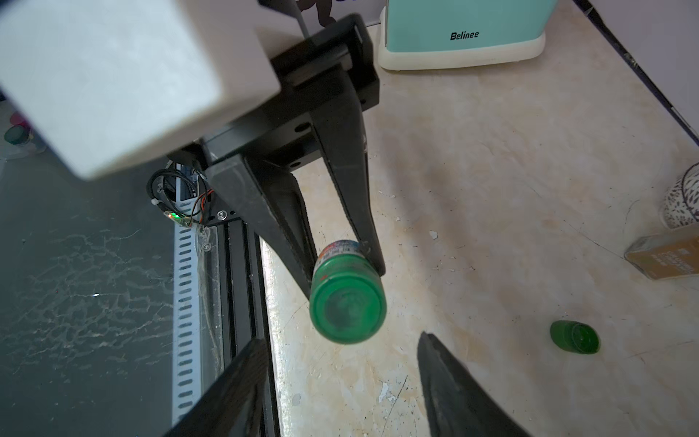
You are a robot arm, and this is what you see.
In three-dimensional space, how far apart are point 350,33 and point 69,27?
Between point 350,33 and point 69,27, the distance is 8.7 cm.
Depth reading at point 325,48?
From the lens, point 325,48 is about 9.9 cm away.
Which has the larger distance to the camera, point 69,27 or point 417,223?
Of point 69,27 and point 417,223, the camera is farther from point 417,223.
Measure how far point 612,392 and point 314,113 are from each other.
The actual distance between point 612,392 and point 314,113 is close to 44.7 cm.
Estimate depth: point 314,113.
The distance between the lens and point 314,113 is 9.9 cm.
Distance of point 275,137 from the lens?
Judging by eye, point 275,137 is 10.8 cm from the camera.
